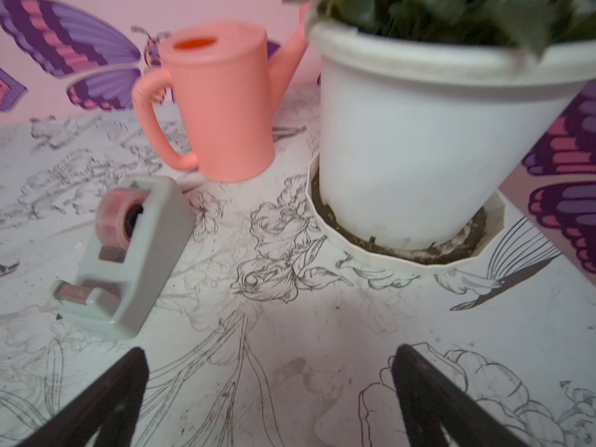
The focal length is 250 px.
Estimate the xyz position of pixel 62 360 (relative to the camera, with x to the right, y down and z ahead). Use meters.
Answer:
(-0.164, 0.089, 0.157)

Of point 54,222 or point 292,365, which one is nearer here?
point 292,365

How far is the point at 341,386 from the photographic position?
16.0 centimetres

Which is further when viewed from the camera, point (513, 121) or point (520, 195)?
point (520, 195)

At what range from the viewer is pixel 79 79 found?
0.340 meters

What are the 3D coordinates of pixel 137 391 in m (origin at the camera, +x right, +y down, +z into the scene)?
(-0.058, 0.056, 0.085)

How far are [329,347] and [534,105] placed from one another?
160 mm

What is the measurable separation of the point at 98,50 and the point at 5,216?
0.804 ft

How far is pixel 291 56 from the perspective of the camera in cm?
25.9

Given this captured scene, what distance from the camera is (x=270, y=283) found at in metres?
0.200

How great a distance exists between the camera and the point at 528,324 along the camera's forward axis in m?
0.191

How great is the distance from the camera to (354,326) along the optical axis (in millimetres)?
183

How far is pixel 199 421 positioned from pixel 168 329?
0.060 meters

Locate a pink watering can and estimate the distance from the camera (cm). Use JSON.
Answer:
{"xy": [223, 108], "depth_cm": 21.6}

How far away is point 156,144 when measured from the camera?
0.734 ft

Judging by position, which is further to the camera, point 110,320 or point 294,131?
point 294,131

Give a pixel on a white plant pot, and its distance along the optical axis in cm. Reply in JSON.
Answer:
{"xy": [417, 147], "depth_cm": 14.3}

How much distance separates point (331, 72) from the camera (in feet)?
0.492

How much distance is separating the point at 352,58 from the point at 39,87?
0.484 m

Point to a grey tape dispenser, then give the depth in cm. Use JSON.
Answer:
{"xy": [127, 263], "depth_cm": 16.7}
